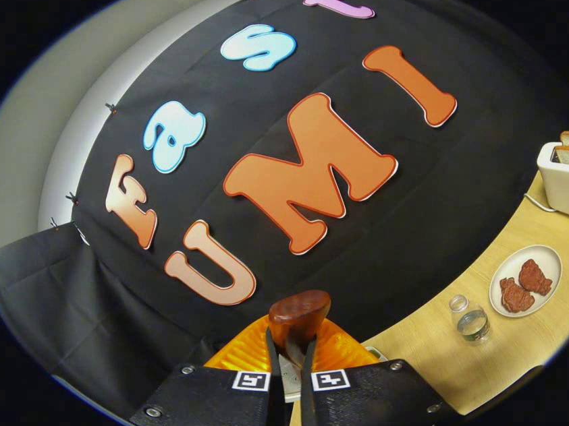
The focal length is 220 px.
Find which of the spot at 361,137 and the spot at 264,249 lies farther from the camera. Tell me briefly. That would be the spot at 264,249.
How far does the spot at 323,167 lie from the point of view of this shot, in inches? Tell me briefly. The spot at 323,167 sits about 19.7 inches away.
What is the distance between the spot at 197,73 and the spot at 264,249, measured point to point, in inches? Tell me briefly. They're about 25.4 inches apart.
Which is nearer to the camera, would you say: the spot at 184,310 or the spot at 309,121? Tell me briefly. The spot at 309,121, by the look of it.
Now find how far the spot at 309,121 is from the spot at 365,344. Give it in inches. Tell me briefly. Around 30.1 inches, point to point.
